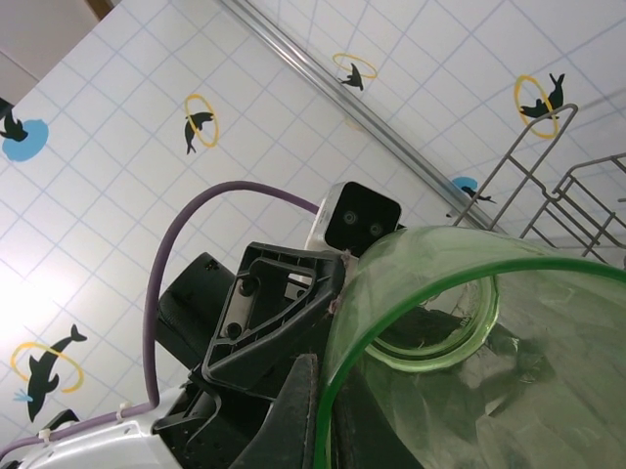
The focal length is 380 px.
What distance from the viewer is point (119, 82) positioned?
76.5 cm

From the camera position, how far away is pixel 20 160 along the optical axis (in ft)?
2.414

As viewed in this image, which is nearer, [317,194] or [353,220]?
[353,220]

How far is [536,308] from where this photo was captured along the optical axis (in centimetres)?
12.2

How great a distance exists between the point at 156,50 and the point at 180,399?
728mm

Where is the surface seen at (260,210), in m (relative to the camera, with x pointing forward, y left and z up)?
(0.800, 0.117, 0.051)

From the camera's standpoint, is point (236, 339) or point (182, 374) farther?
point (182, 374)

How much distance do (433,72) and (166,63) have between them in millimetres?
534

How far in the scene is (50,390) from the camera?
0.730 metres

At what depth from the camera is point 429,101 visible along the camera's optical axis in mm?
654

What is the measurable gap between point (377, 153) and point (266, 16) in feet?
1.198

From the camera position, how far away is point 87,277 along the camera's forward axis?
748 mm

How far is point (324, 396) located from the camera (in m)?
0.074

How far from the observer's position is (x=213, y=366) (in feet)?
0.510

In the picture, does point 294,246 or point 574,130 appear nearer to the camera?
point 574,130

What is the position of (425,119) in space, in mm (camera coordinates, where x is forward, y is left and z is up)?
(706, -202, 213)

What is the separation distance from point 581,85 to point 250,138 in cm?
57.4
